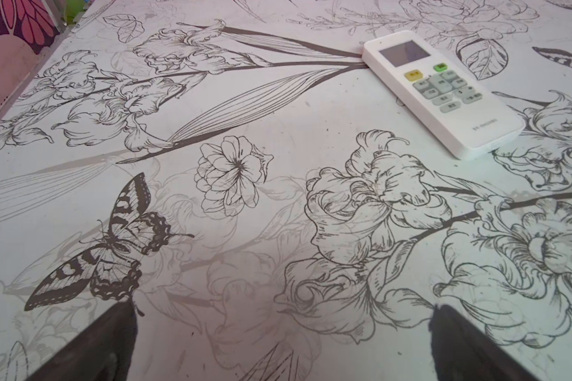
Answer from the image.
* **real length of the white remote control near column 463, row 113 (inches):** 5.1
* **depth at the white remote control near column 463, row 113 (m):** 0.220
